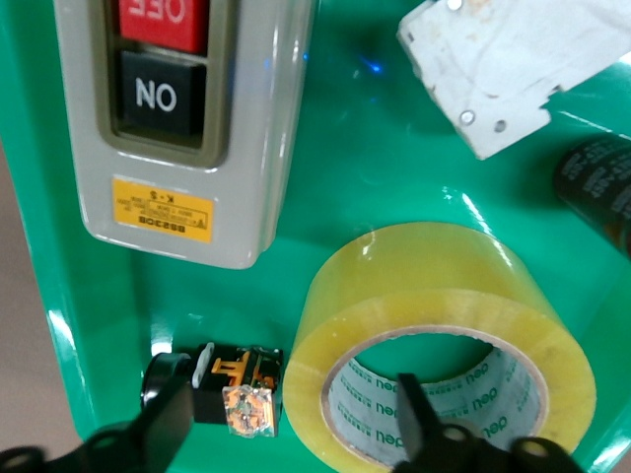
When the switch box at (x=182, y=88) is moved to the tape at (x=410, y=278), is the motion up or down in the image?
down

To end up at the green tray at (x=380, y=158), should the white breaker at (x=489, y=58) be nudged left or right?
left

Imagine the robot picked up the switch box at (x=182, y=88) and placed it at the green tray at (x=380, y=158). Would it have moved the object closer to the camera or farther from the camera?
farther

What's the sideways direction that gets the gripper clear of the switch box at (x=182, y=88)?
right

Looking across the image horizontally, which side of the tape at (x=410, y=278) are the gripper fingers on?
left

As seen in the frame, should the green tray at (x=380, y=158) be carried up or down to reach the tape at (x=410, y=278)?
down

